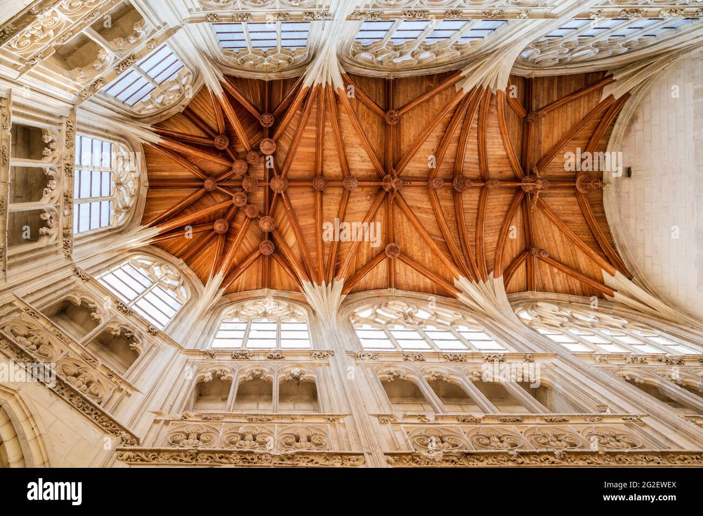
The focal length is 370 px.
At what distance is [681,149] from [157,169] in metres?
19.3

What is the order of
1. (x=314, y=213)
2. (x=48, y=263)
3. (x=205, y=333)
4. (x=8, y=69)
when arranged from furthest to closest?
(x=314, y=213) → (x=205, y=333) → (x=48, y=263) → (x=8, y=69)

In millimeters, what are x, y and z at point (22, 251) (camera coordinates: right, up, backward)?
(-6967, 132, -7887)

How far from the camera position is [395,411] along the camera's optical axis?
7.61m

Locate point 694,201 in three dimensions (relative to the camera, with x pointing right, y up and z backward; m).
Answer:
(10.93, 1.80, -11.87)

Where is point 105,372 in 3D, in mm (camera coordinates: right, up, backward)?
(-4851, -2252, -7336)

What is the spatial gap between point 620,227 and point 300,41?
14646mm

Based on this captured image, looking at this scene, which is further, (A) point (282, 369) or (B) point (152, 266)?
(B) point (152, 266)

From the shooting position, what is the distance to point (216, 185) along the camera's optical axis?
53.3ft

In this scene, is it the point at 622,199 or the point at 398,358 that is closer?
the point at 398,358

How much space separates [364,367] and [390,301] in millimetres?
6076

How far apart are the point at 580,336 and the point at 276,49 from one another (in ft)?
45.5

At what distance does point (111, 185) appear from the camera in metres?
12.8

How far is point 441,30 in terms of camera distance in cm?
1132

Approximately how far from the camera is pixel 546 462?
6.33 m

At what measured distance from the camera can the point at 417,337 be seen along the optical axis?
39.2ft

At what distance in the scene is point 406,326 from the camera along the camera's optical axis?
12.9m

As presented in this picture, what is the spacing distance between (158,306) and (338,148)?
9.30m

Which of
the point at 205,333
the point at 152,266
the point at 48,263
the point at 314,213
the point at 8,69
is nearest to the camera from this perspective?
the point at 8,69

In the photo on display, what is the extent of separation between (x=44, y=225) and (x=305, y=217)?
955cm

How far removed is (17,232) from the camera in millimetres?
8188

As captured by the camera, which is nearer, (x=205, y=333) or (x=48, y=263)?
(x=48, y=263)

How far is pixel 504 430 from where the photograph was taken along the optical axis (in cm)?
727
